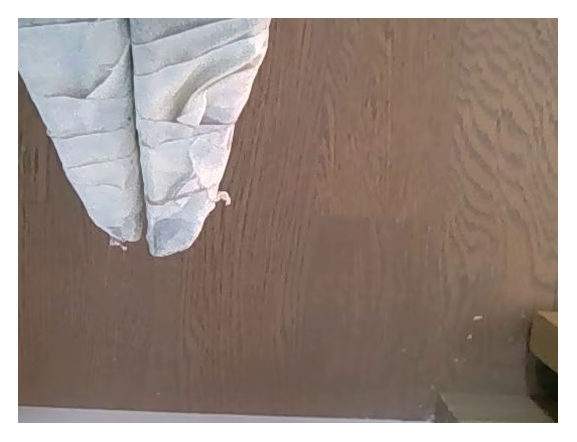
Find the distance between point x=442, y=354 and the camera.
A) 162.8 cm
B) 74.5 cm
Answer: B) 74.5 cm
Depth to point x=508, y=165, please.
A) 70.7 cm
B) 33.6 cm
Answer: A) 70.7 cm
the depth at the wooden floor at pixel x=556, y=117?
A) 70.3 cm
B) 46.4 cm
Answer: A) 70.3 cm
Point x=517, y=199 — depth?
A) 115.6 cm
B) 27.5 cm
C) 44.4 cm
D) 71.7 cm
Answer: D) 71.7 cm
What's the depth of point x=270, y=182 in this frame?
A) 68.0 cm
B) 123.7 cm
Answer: A) 68.0 cm
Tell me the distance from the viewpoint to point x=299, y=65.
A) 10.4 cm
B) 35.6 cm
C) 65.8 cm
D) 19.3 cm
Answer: C) 65.8 cm
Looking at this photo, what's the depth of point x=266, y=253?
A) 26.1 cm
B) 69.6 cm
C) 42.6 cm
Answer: B) 69.6 cm
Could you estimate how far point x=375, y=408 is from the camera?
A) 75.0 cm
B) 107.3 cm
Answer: A) 75.0 cm
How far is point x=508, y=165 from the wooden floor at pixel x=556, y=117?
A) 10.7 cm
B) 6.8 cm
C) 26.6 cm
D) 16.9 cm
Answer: B) 6.8 cm
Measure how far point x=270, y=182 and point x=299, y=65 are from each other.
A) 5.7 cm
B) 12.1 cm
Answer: B) 12.1 cm
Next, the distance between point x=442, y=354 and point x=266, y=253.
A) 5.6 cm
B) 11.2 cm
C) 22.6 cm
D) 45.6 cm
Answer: C) 22.6 cm
